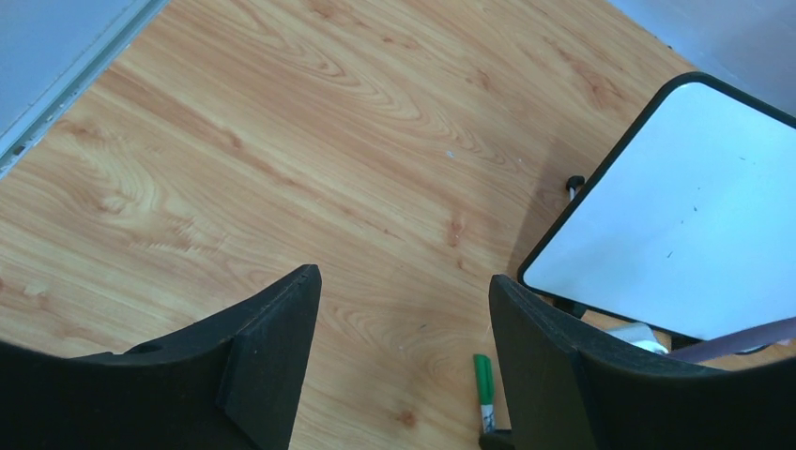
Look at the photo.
For the whiteboard @ [667, 247], the stationary target, which direction must the marker @ [482, 361] be moved horizontally in the image? Answer in JSON.

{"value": "right"}

Would the fingertips go beyond being level with the marker @ [482, 361] if the gripper moved 5 cm the way it points? Answer in JSON.

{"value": false}

Vertical direction only, in the image: which way is the marker @ [482, 361] from the whiteboard @ [667, 247], up or down? Answer in JSON.

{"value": "down"}

